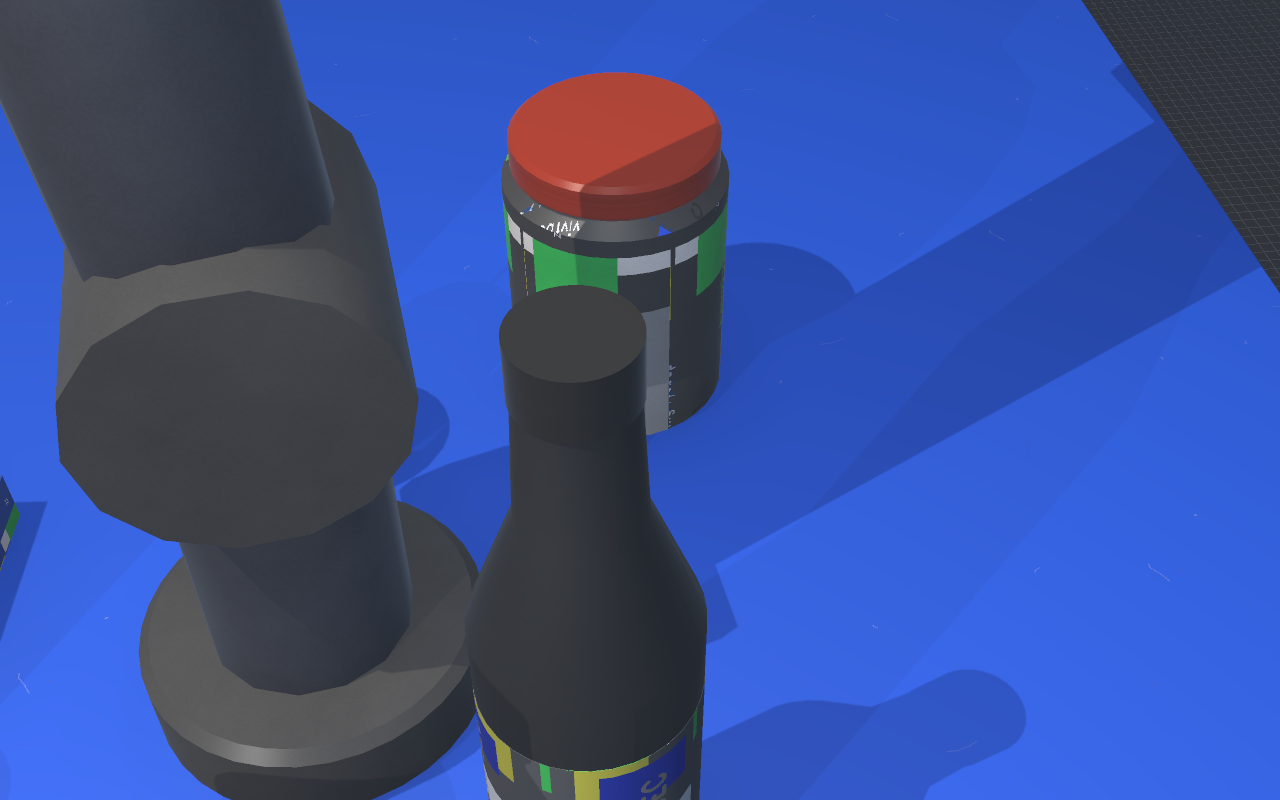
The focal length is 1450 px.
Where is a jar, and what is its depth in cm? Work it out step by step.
Position in the image: (627, 217)
Edge pixels: (507, 247), (724, 257)
Apparent span = sqrt((724 - 507)**2 + (257 - 247)**2) = 217 px
True span ~ 8.2 cm
Depth = focal length * true span / apparent span = 1450 * 8.2 / 217 = 54.8 cm
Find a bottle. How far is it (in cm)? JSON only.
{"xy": [584, 575], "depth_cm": 32.2}
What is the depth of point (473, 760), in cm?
48.7
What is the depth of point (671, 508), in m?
0.568
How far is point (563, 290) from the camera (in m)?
0.304
